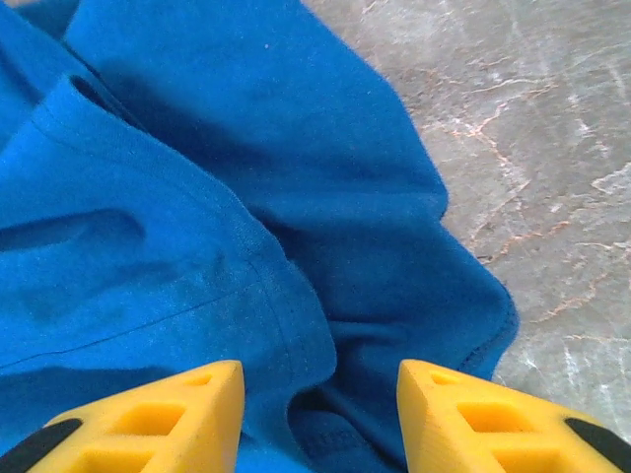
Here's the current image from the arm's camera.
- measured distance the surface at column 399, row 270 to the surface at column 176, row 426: 79 mm
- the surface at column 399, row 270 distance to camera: 121 mm
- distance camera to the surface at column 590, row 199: 126 mm
